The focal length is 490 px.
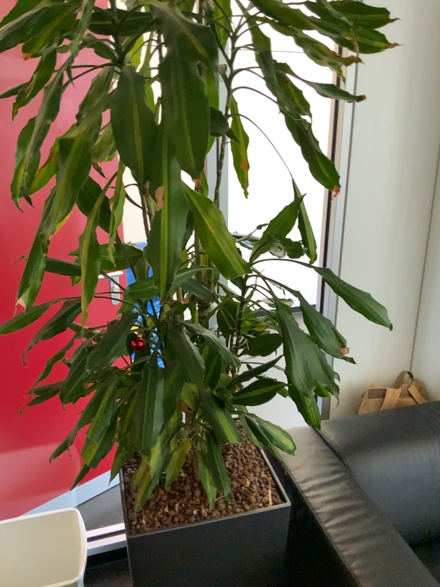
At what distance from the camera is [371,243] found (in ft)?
5.96

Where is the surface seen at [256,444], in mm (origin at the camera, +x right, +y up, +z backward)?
(82, -343, -1058)

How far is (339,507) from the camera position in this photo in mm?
1281

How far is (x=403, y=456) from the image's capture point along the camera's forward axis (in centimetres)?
152

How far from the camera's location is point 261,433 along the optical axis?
103cm

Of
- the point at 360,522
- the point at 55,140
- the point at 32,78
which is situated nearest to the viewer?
the point at 55,140

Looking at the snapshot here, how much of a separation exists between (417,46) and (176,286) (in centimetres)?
131

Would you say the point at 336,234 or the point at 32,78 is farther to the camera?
the point at 336,234

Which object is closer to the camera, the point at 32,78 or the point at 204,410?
the point at 32,78

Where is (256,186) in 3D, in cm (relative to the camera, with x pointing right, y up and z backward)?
(31, 84, -402)

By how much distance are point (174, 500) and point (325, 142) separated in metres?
1.31

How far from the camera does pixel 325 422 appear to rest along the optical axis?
1.68 meters

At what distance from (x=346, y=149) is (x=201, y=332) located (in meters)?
0.99

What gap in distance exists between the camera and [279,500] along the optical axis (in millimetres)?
1243

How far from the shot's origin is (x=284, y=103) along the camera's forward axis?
2.96ft

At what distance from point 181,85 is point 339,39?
326 millimetres

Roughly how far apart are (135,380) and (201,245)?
358mm

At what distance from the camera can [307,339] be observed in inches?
38.9

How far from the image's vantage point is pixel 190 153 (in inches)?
24.9

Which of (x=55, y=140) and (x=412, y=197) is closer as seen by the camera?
(x=55, y=140)

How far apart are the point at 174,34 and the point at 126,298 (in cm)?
46

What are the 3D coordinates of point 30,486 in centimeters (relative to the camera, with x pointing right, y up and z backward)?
(-77, -81, -199)

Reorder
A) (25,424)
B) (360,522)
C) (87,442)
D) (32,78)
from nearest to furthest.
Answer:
1. (32,78)
2. (87,442)
3. (360,522)
4. (25,424)
